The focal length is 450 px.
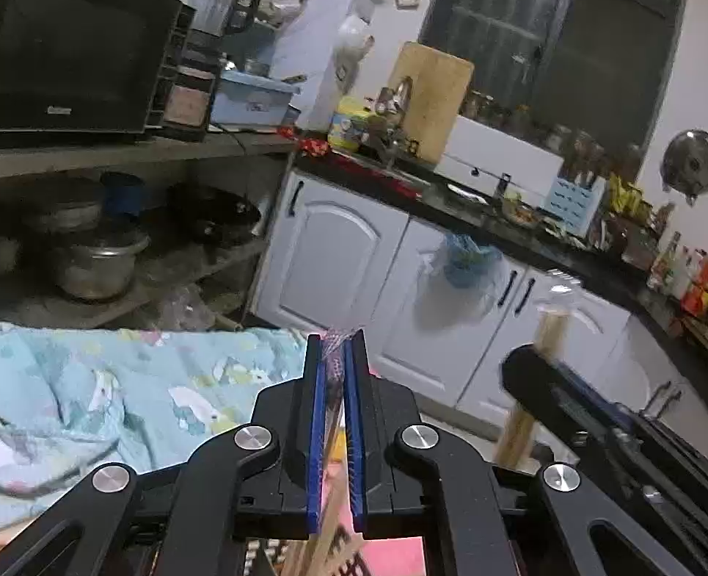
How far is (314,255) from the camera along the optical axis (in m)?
1.530

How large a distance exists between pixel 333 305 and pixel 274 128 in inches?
24.63

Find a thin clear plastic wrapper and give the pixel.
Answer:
(334, 364)

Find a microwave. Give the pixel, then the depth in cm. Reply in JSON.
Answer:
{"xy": [35, 48], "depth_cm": 43.8}

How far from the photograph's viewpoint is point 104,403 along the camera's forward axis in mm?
412

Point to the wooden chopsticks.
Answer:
[551,333]

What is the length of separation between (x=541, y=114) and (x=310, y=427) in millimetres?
2030

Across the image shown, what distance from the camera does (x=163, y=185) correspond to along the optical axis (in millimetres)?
1387

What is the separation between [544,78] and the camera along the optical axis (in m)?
1.732

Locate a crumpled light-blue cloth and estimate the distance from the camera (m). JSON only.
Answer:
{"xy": [20, 408], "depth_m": 0.352}

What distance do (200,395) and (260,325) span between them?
3.865 ft

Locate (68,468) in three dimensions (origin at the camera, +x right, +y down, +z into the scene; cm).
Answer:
(-26.1, 17.6, 33.8)

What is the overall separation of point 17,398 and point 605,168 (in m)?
2.027

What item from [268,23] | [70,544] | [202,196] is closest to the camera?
[70,544]

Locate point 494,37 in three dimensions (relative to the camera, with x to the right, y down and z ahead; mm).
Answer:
(667, -1134, 1788)

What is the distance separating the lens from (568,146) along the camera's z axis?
1.714 metres

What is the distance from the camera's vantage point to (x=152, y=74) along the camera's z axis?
67.6cm

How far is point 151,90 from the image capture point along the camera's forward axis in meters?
0.693

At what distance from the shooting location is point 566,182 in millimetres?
1716

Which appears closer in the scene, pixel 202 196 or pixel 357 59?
pixel 202 196
